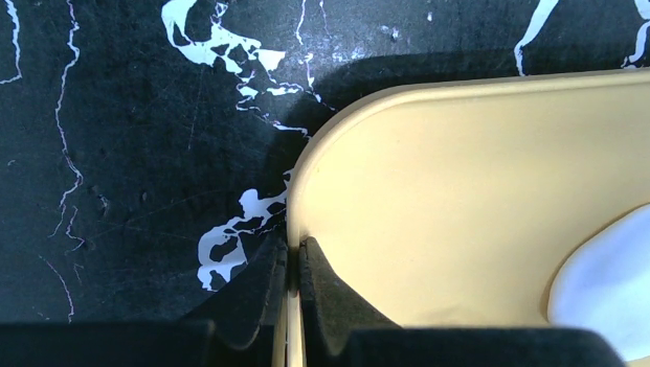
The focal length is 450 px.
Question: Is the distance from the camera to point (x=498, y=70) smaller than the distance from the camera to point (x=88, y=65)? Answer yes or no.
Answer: No.

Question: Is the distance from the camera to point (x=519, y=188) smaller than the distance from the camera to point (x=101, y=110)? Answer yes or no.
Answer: No.

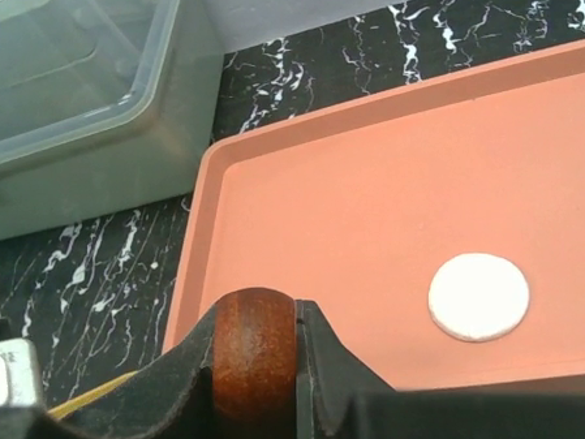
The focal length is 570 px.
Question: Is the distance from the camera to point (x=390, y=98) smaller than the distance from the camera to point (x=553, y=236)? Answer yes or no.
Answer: No.

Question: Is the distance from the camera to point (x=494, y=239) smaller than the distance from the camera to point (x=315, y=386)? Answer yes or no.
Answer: No.

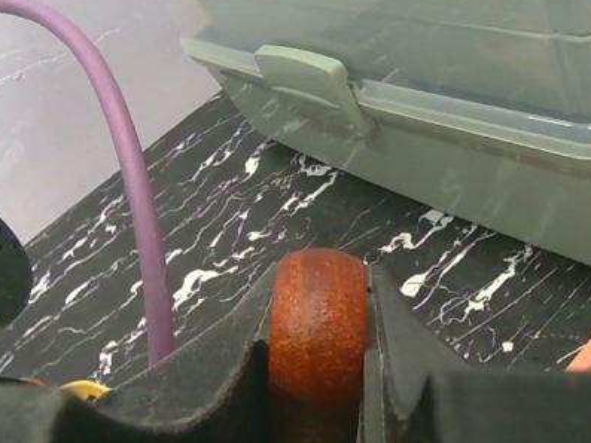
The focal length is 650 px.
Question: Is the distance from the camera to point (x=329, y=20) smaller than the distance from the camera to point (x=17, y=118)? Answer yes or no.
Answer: Yes.

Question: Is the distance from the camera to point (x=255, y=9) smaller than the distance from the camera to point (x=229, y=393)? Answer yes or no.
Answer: No.

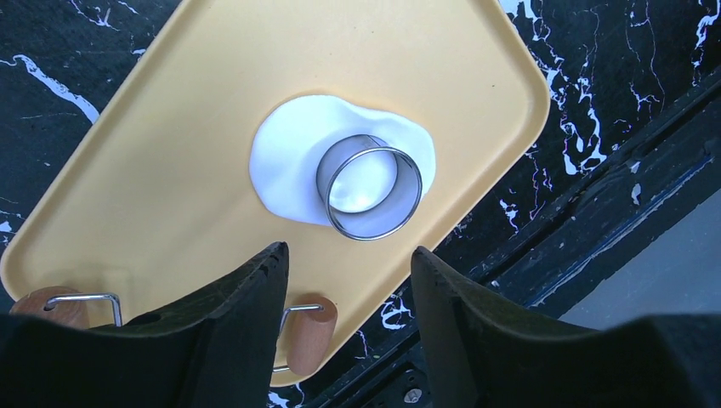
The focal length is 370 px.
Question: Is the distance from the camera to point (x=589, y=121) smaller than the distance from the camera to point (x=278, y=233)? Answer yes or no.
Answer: No.

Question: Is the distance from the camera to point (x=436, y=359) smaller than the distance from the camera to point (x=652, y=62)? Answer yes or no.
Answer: Yes.

